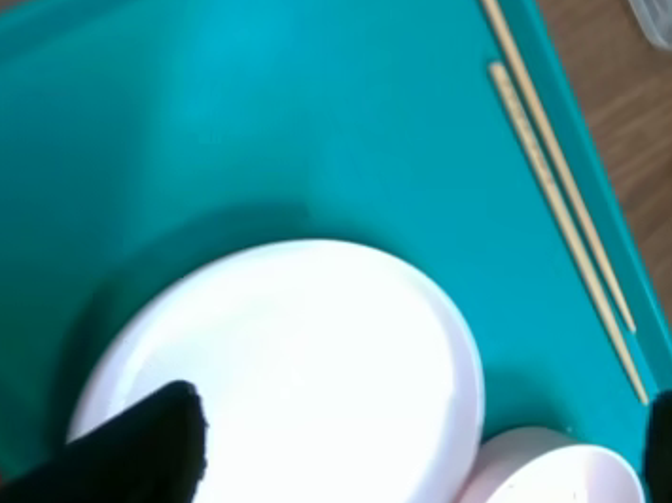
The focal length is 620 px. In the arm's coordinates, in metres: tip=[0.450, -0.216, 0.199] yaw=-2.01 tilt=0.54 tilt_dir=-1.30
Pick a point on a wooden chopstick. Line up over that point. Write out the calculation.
Wooden chopstick: pixel (498, 74)
Spot straight below the gripper: (239, 223)
Offset right in the picture ≈ 0.129 m
Offset up in the picture ≈ 0.071 m
Picture right, in the arm's axes = (cos(yaw), sin(yaw)) = (cos(-2.01), sin(-2.01)) = (-0.425, -0.905)
Picture up, in the arm's axes = (-sin(yaw), cos(yaw)) = (0.905, -0.425)
Move = offset right × picture right + offset up × picture up = 0.129 × (-0.425, -0.905) + 0.071 × (0.905, -0.425) = (0.009, -0.147) m
Goal = tip + move = (0.450, -0.216) + (0.009, -0.147) = (0.459, -0.363) m
Distance to move = √(0.009² + (-0.147)²) = 0.147 m
Lined up before moving (within 0.02 m)? 0.147 ≥ 0.02, so no
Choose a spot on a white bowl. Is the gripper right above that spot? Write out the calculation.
White bowl: pixel (315, 337)
Spot straight below the gripper: (239, 223)
Offset right in the picture ≈ 0.033 m
Offset up in the picture ≈ -0.055 m
Picture right, in the arm's axes = (cos(yaw), sin(yaw)) = (cos(-2.01), sin(-2.01)) = (-0.425, -0.905)
Picture up, in the arm's axes = (-sin(yaw), cos(yaw)) = (0.905, -0.425)
Move = offset right × picture right + offset up × picture up = 0.033 × (-0.425, -0.905) + (-0.055) × (0.905, -0.425) = (-0.064, -0.006) m
Goal = tip + move = (0.450, -0.216) + (-0.064, -0.006) = (0.386, -0.222) m
Distance to move = √((-0.064)² + (-0.006)²) = 0.064 m
Lined up (within 0.02 m)? 0.064 ≥ 0.02, so no
